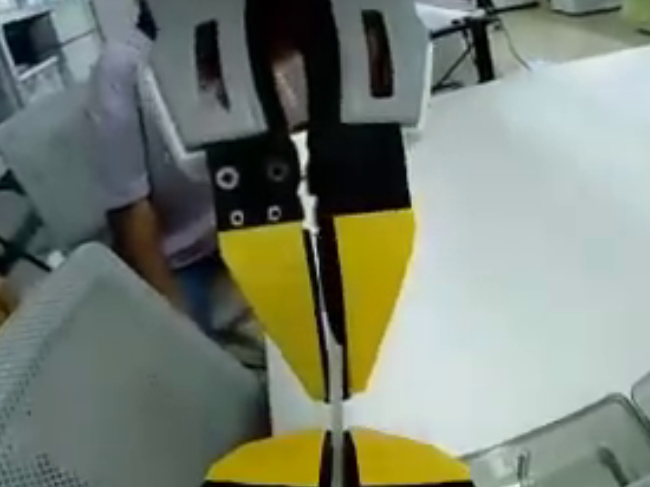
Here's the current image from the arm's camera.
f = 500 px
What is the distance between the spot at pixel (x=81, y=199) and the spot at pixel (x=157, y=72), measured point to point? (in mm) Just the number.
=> 1124
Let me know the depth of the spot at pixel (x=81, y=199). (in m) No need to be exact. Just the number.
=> 1.10
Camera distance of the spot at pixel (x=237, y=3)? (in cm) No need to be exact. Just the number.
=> 12
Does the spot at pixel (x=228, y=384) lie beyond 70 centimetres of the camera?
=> no
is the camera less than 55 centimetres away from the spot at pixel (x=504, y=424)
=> yes
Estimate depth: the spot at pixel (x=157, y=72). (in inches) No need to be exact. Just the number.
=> 5
